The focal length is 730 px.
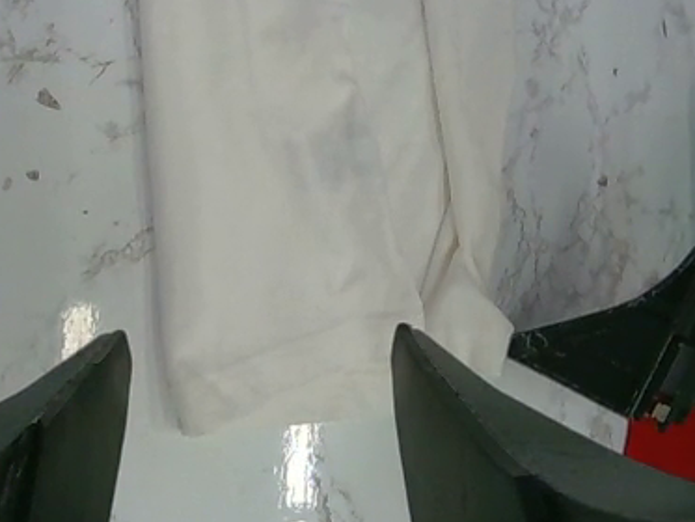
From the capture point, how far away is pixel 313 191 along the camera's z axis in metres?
0.390

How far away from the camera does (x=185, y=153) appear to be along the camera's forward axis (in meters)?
0.343

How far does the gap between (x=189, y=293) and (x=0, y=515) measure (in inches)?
10.79

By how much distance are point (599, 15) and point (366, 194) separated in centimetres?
26.0

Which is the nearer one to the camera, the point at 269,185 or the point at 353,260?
the point at 269,185

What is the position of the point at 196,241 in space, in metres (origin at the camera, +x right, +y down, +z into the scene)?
(-0.073, -0.009, 0.347)

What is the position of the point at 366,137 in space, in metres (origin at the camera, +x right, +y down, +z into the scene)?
(0.010, -0.069, 0.412)

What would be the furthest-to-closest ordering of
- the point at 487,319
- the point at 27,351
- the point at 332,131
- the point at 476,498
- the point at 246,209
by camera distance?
the point at 487,319, the point at 332,131, the point at 246,209, the point at 27,351, the point at 476,498

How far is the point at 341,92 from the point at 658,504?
354 mm

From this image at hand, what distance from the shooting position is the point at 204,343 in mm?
349

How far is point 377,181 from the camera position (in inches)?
16.44

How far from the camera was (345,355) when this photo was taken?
0.404m

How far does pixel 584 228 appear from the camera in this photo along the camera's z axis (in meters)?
0.536

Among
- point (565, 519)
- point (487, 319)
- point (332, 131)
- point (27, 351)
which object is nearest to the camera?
point (565, 519)

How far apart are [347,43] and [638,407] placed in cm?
25.4

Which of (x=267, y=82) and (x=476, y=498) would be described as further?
(x=267, y=82)

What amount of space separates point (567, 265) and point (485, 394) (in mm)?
437

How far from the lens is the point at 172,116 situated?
33.8cm

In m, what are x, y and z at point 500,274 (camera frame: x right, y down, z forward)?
(0.097, 0.009, 0.482)

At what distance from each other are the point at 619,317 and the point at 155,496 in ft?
0.890

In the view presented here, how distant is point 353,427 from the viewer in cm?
40.8

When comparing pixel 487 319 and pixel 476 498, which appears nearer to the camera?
pixel 476 498

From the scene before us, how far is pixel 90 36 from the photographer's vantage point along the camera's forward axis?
1.029 ft
